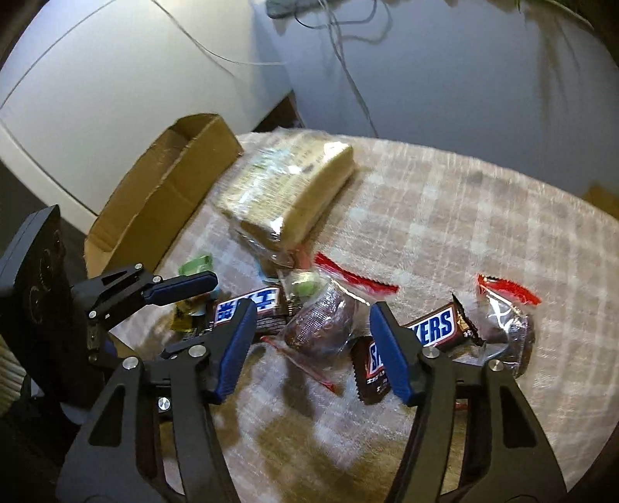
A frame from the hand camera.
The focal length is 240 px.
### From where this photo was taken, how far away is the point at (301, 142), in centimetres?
18.2

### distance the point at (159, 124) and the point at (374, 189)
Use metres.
0.446

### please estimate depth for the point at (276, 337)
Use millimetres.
136

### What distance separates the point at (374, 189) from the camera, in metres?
0.193

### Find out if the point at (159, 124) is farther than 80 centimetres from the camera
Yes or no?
No.

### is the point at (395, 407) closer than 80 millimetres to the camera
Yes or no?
No.

